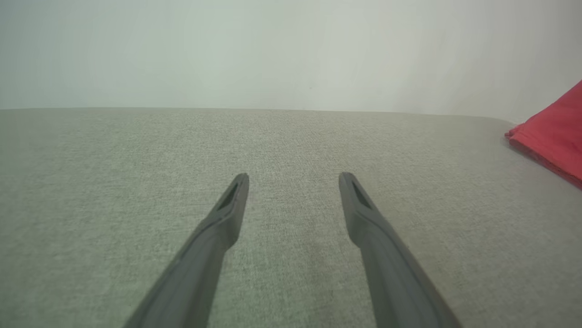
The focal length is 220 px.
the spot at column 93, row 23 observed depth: 33.0 centimetres.
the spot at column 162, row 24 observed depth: 35.7 centimetres.
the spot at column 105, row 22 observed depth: 33.3 centimetres.
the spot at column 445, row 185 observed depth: 19.7 centimetres.
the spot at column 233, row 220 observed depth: 8.3 centimetres.
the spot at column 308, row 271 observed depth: 11.7 centimetres.
